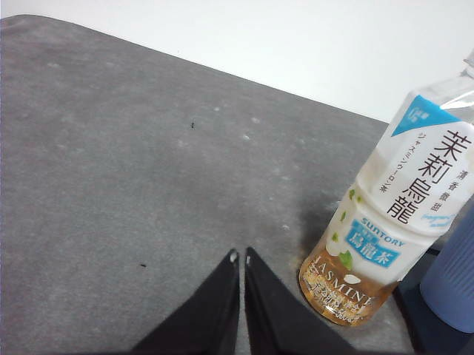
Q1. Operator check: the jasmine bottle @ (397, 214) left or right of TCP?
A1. right

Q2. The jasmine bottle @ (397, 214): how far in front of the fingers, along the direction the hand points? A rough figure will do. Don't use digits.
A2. eighty-one millimetres

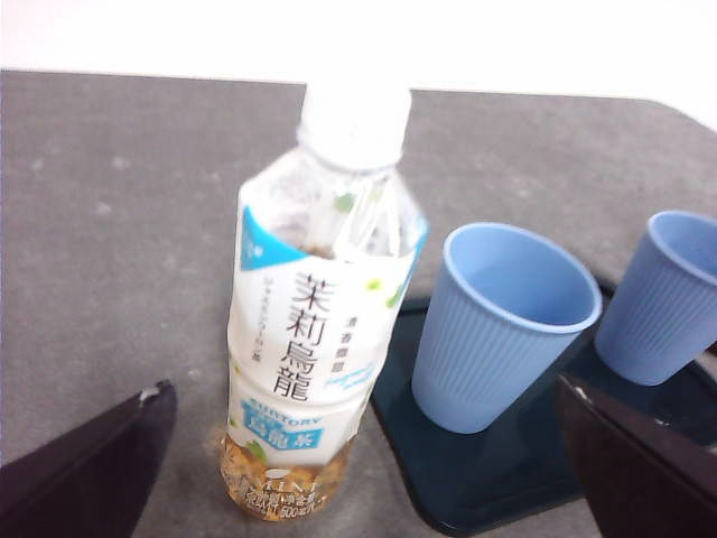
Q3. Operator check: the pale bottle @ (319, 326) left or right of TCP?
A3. left

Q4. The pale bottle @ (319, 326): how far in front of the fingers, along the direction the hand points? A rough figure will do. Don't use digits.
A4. forty-two millimetres

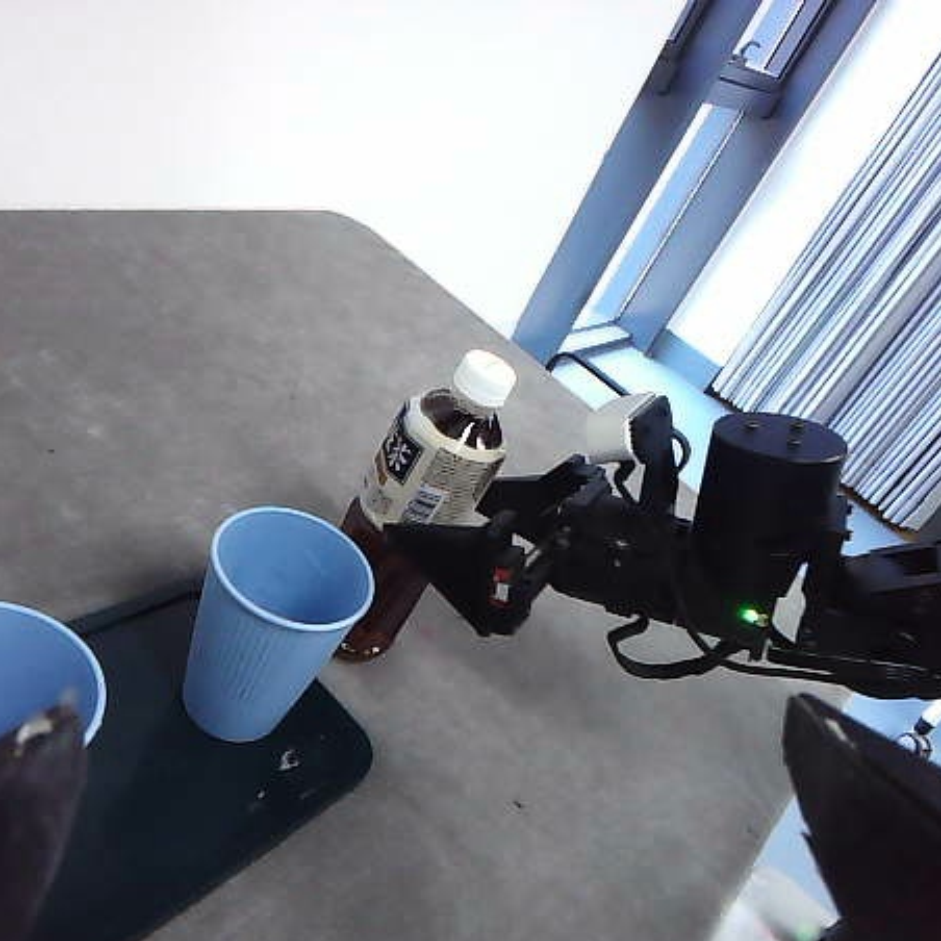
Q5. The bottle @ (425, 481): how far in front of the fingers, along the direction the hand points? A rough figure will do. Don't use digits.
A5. three hundred eighty-four millimetres

